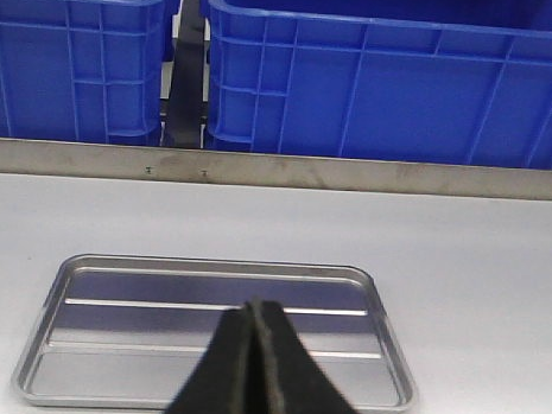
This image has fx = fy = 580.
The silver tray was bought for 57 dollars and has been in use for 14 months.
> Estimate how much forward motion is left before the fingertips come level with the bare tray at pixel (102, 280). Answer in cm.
27.5 cm
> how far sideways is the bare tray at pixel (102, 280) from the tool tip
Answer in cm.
10.4 cm left
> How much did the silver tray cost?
57 dollars
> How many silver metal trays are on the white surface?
There is one silver metal tray on the white surface.
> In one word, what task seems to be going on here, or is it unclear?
Unclear
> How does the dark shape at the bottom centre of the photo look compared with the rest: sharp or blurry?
Blurry and pixelated
